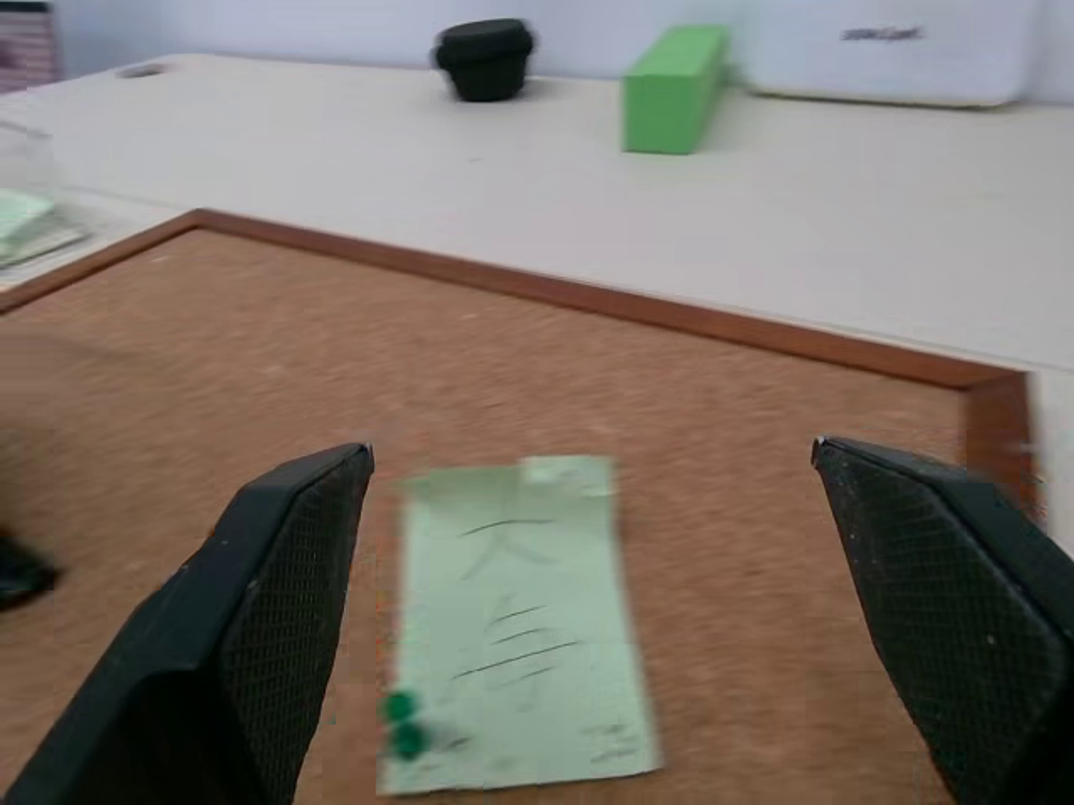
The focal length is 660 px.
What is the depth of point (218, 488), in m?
0.186
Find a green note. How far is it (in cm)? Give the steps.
Location: (521, 629)
Edges: (396, 633), (628, 612)
Span in the image = √((628 - 396)² + (633 - 612)²) = 233 px
Physical span ≈ 5.1 cm
Distance = focal length · physical span / span in the image = 660 · 5.1 / 233 = 14.4 cm
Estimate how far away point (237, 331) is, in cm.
25.8
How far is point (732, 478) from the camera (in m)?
0.179
